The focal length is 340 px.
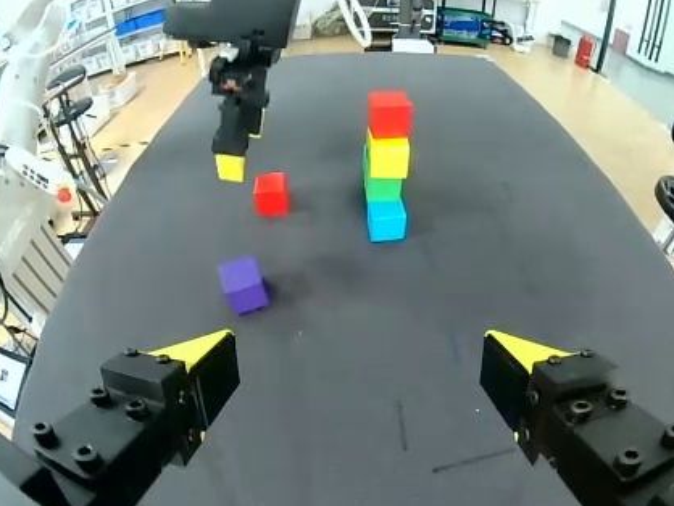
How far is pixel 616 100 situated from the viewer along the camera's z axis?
7.652 ft

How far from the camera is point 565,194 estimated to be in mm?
337

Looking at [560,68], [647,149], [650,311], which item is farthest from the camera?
[560,68]

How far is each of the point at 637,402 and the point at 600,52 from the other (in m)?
4.70

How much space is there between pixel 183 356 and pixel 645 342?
338mm

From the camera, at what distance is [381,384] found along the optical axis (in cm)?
22.1

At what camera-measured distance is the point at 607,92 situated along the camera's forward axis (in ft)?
7.99

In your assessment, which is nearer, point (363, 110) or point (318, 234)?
point (318, 234)

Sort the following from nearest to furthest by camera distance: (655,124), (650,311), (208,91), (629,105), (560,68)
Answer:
1. (650,311)
2. (208,91)
3. (655,124)
4. (629,105)
5. (560,68)

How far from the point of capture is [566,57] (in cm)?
312.9

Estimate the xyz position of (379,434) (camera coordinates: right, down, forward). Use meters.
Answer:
(0.025, 0.119, 0.198)

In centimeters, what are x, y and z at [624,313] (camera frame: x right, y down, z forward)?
(25.8, 6.5, 22.6)

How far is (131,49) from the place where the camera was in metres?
3.45

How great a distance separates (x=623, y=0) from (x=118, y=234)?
505.9 centimetres

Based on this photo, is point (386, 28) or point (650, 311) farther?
point (386, 28)

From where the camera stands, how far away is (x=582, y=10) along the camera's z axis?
9.006 ft

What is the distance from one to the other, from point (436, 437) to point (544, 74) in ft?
12.14

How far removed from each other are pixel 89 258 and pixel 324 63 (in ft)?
1.93

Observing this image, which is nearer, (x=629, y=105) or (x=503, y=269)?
(x=503, y=269)

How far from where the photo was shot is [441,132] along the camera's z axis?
433 mm

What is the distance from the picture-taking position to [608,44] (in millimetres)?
2660

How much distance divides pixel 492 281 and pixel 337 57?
2.071ft

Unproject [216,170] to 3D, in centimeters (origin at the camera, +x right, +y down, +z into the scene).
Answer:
(-15.2, -10.0, 39.9)
